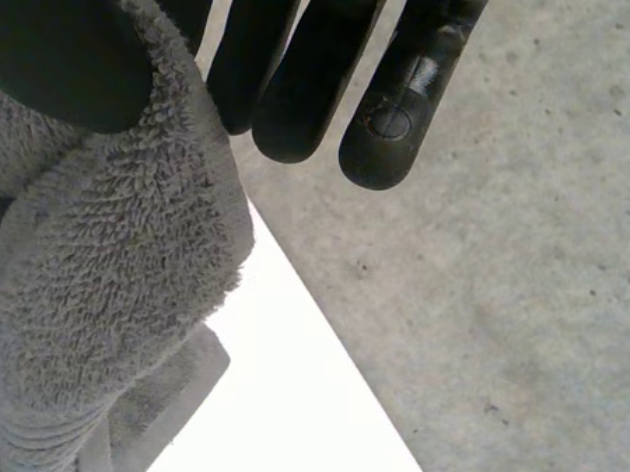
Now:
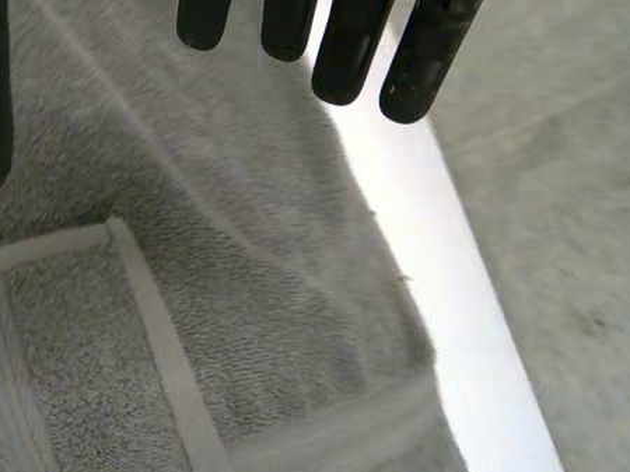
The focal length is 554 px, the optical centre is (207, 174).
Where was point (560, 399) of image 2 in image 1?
[354, 333]
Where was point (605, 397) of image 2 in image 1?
[380, 320]
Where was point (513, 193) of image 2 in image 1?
[286, 185]
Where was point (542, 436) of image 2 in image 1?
[348, 365]
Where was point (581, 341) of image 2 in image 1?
[357, 284]
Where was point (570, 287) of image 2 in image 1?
[340, 247]
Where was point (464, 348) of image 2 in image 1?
[277, 317]
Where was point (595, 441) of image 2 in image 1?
[382, 356]
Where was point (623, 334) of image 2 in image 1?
[380, 270]
